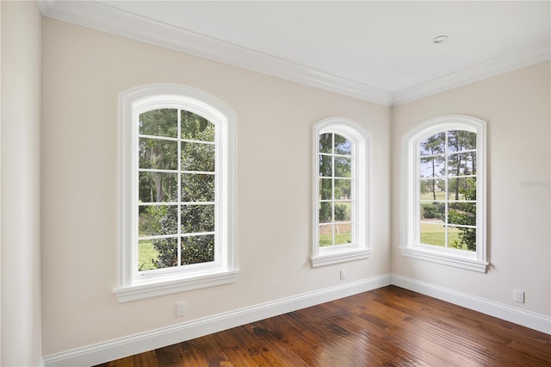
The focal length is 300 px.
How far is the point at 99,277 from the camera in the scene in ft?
7.72

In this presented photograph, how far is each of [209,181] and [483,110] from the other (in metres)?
3.14

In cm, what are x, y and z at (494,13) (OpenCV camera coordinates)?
(172, -133, 232)

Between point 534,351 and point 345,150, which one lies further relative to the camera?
point 345,150

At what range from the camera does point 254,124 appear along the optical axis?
3111 mm

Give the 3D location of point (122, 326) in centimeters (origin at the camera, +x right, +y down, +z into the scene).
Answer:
(-125, 117, 243)

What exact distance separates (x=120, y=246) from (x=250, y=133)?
1.59 meters

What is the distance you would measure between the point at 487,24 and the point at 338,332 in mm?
3032

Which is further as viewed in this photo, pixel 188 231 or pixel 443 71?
pixel 443 71

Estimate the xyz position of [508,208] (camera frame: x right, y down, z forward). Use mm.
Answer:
(2464, 269, 3133)

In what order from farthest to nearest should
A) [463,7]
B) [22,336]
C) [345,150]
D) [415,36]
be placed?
[345,150], [415,36], [463,7], [22,336]

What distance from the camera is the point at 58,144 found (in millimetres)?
2215

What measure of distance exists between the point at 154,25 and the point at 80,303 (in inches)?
91.2

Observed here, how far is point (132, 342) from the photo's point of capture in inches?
96.3

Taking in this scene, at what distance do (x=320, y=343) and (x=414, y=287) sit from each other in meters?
2.00

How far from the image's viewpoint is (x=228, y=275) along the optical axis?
2.90 meters

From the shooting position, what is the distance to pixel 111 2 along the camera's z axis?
2219mm

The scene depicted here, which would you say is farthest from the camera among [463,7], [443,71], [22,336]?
[443,71]

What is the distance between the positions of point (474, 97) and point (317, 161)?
76.6 inches

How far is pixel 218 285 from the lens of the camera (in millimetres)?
2871

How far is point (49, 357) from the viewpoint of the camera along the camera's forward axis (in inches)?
85.5

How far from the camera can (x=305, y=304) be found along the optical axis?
3447 mm

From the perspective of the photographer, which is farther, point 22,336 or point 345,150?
point 345,150
